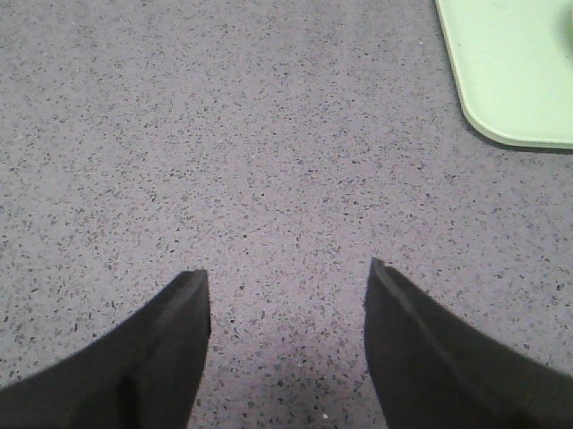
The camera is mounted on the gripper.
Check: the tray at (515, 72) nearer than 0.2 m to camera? No
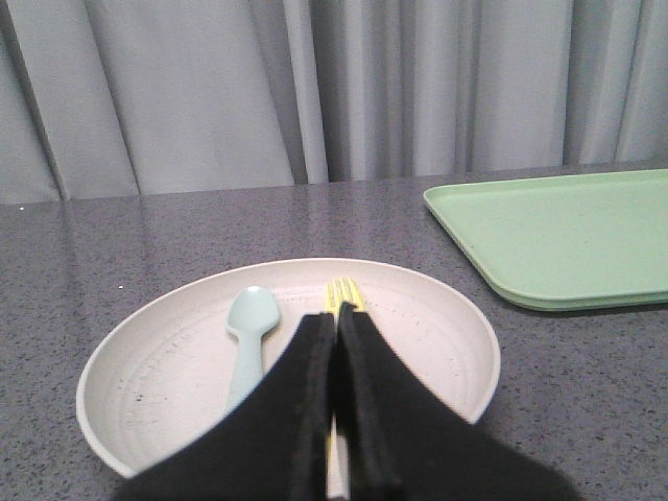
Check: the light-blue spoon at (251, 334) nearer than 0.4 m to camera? Yes
